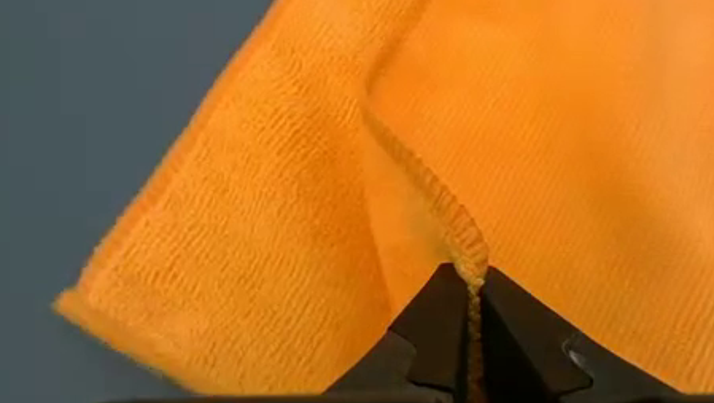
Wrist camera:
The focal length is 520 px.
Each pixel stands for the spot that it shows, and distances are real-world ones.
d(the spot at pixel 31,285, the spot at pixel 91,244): 0.020 m.
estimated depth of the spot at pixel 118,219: 0.162 m.
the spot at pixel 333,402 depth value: 0.036 m.
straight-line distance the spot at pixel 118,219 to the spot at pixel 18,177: 0.037 m.
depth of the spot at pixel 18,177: 0.172 m.
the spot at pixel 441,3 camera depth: 0.160 m.
